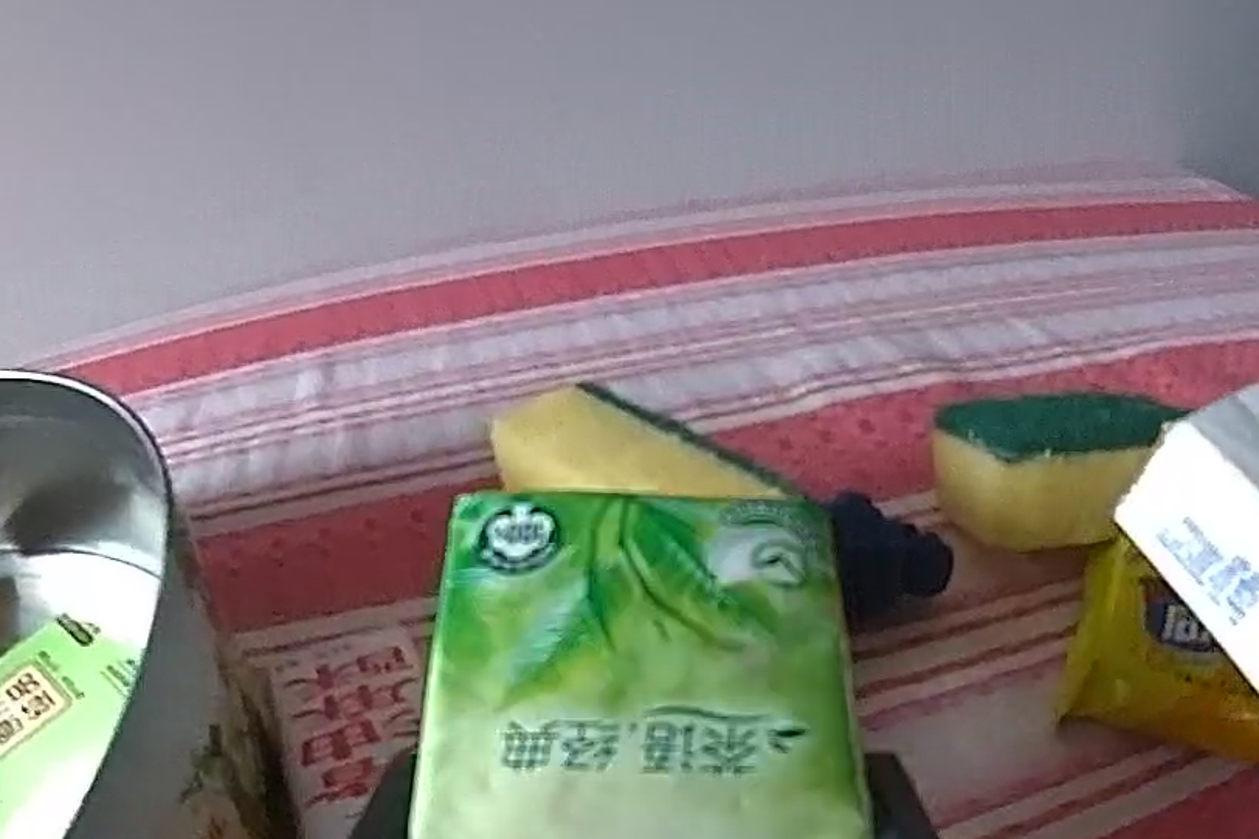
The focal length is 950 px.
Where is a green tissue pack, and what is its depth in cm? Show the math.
Location: (639, 749)
Opposite edges: (420, 769), (862, 769)
Span in the image = 862 - 420 = 442 px
Real span ~ 5.0 cm
Distance = focal length * real span / span in the image = 950 * 5.0 / 442 = 10.7 cm
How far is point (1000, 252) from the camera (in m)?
0.398
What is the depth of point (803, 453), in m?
0.273
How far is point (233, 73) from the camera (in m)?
0.349
